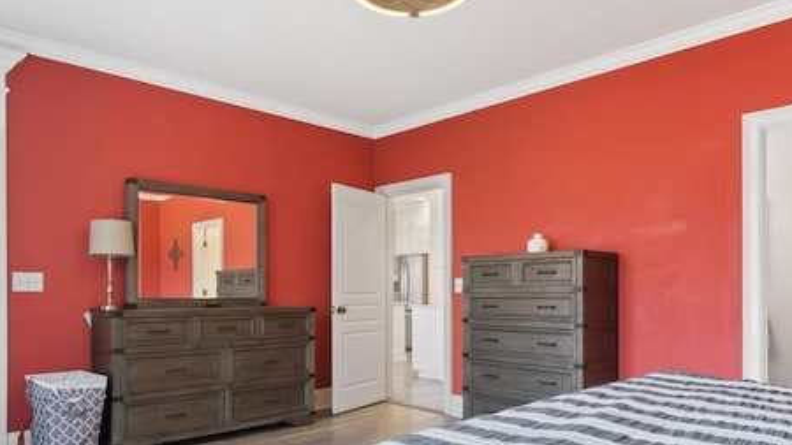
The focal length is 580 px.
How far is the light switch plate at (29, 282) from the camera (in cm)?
359.2
